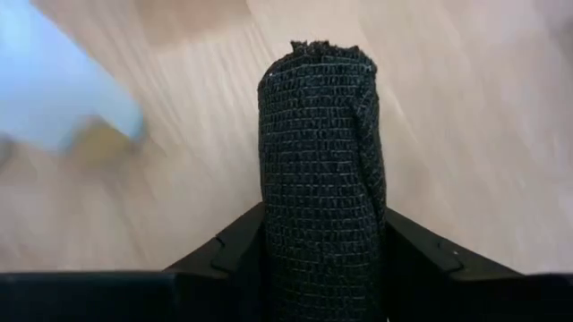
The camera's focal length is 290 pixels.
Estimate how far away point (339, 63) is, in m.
0.079
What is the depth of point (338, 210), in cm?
7.5
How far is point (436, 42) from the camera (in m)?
0.146
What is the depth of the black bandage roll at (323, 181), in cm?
8.3
